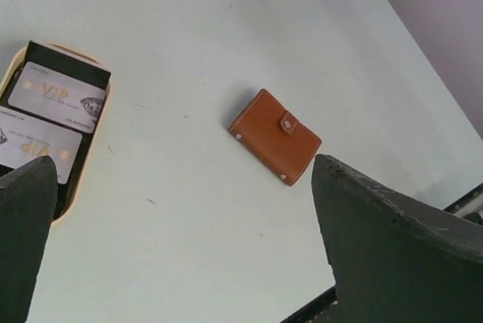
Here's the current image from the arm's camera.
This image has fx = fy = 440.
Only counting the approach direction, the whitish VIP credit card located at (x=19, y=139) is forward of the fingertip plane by one hundred fifty-six millimetres.
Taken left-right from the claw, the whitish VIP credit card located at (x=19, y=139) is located one hundred fifty-four millimetres left.
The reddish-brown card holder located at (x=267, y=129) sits four hundred millimetres from the gripper's fingertips.
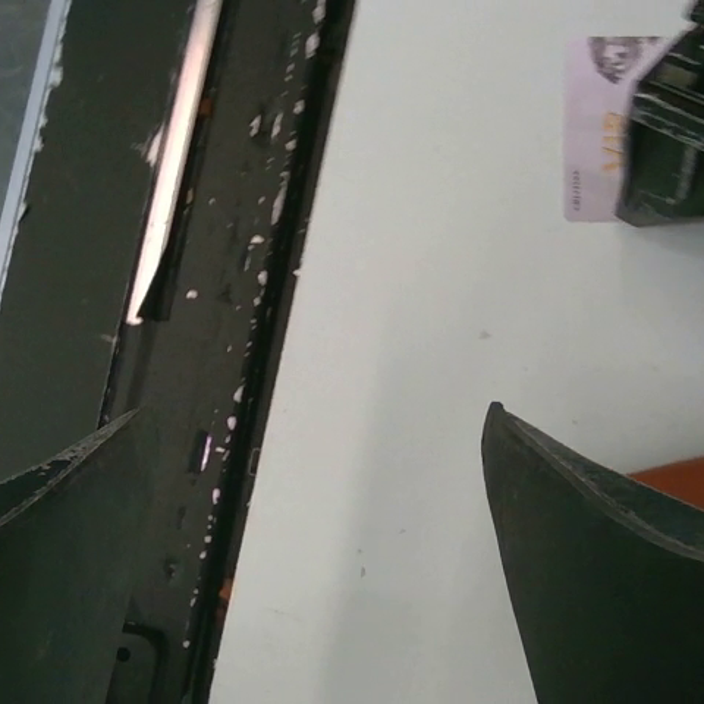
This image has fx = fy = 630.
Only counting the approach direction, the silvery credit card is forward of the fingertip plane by two hundred two millimetres.
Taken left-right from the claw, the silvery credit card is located one hundred thirty millimetres right.
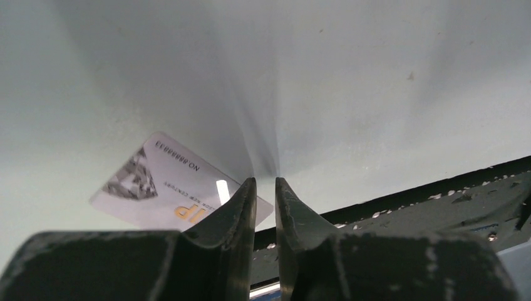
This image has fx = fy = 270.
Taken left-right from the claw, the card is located fifty millimetres left.
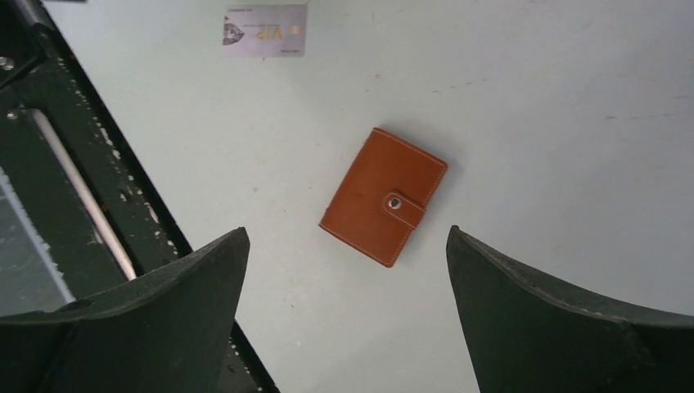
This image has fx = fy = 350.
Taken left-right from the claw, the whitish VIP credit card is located eighty-five millimetres left.
